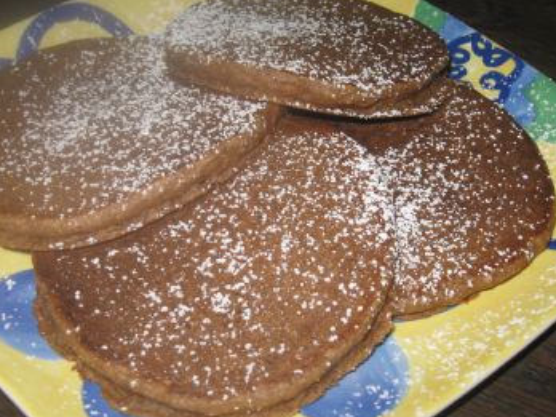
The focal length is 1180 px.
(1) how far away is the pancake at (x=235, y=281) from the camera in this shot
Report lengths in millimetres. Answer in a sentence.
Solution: The camera is separated from the pancake at (x=235, y=281) by 403 millimetres.
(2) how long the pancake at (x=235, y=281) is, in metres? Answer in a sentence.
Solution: The estimate for the length of the pancake at (x=235, y=281) is 0.120 metres.
